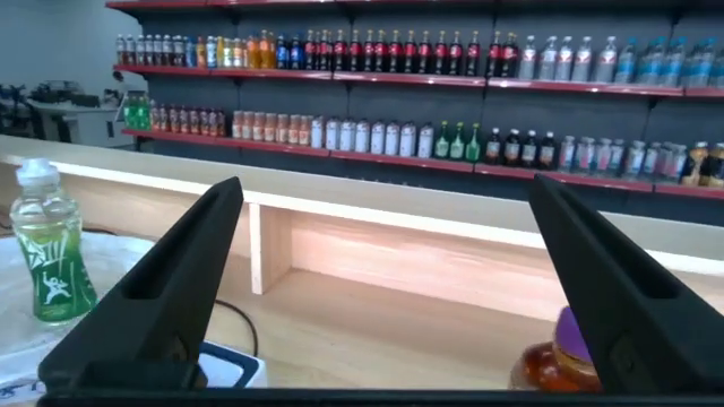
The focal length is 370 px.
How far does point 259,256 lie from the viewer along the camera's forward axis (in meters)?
0.527

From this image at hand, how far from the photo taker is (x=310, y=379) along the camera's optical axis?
1.299 feet

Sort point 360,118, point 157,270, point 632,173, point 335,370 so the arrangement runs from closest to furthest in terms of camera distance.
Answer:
point 157,270 → point 335,370 → point 632,173 → point 360,118

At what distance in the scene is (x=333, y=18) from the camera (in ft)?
6.739

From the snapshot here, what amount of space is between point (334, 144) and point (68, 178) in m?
1.445

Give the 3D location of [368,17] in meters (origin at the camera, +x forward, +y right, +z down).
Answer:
(1.978, 0.040, -1.008)

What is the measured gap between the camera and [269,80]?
225.5cm

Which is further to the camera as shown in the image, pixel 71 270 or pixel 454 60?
pixel 454 60

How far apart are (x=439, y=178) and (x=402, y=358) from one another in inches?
68.01

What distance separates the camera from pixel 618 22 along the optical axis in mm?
1661

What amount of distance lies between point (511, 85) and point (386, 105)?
2.234 feet

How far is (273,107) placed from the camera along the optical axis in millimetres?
2308

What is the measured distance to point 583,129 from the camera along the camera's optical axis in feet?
6.054

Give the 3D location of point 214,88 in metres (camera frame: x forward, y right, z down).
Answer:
(2.346, -0.935, -0.739)

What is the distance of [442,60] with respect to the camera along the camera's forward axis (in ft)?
6.035

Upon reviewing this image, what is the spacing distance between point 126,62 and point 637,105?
280.6 cm

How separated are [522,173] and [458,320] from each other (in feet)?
4.806

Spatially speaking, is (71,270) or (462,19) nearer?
(71,270)

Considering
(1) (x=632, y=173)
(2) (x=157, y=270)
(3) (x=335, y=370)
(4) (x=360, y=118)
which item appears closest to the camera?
(2) (x=157, y=270)

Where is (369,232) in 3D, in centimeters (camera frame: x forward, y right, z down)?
(56.1, 1.3, 4.3)

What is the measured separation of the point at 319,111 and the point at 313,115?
105mm

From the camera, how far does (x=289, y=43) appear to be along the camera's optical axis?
2035 mm

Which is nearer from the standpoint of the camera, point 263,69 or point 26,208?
point 26,208
